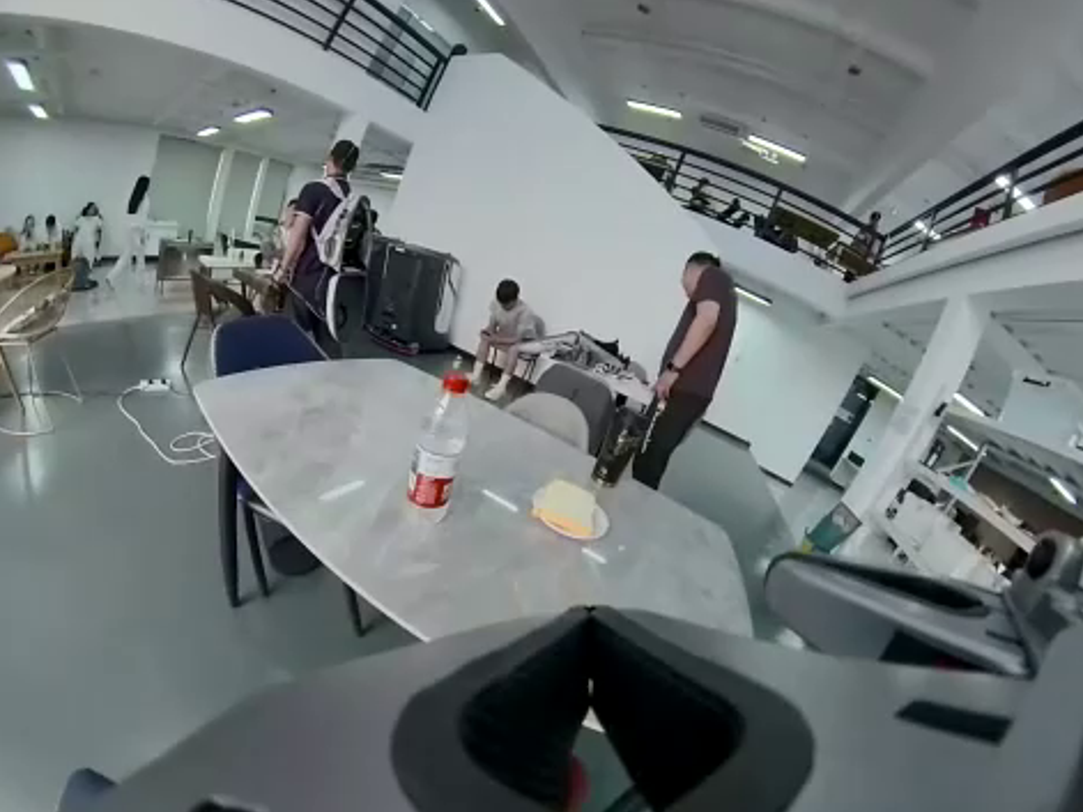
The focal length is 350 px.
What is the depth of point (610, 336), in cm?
329.7
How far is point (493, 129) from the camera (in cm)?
288.9
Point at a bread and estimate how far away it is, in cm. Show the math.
Pixel: (569, 511)
Opposite edges: (539, 493), (593, 519)
Apparent span = √((593 - 539)² + (519 - 493)²) = 60 px
Actual span ≈ 11.5 cm
Distance from the camera = focal length · actual span / apparent span = 350 · 11.5 / 60 = 67.1 cm
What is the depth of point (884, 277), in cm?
265.0
